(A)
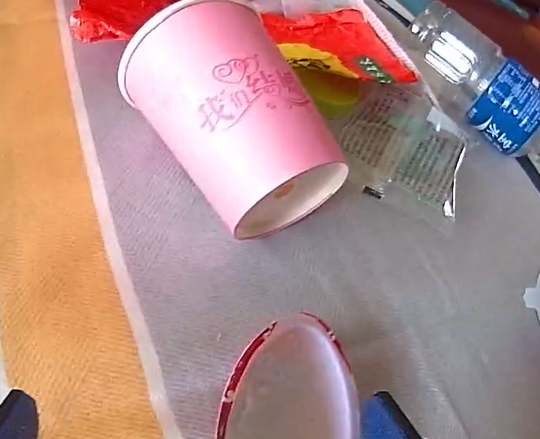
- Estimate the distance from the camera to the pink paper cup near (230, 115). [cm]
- about 15.5 cm
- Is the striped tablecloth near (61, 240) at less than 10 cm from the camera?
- no
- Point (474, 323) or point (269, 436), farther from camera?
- point (474, 323)
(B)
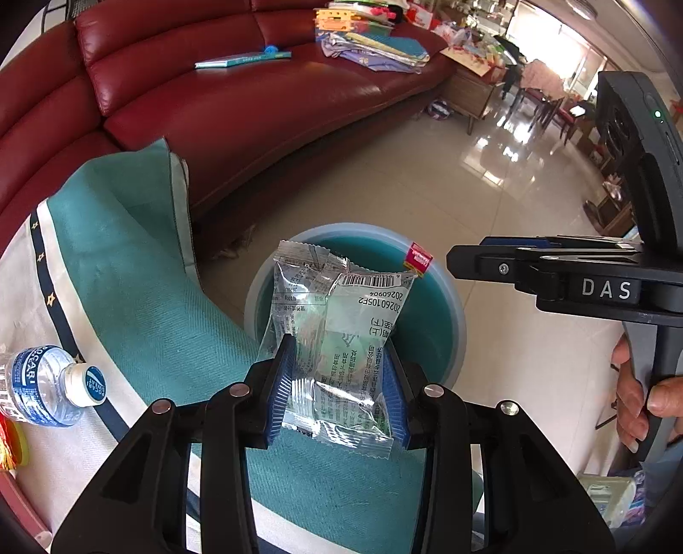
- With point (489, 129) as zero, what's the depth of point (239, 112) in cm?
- about -118.6 cm
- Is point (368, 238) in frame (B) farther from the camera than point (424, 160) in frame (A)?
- yes
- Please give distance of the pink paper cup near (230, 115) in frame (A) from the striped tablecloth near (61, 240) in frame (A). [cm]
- about 7.9 cm
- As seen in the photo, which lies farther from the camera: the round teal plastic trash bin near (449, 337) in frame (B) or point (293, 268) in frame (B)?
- the round teal plastic trash bin near (449, 337) in frame (B)
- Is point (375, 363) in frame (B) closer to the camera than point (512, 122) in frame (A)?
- yes
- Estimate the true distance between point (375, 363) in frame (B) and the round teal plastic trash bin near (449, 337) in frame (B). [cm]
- about 20.6 cm
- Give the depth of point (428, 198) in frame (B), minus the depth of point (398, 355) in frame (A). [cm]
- 81.8 cm
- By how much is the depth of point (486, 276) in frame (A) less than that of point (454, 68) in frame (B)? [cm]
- 84.5 cm
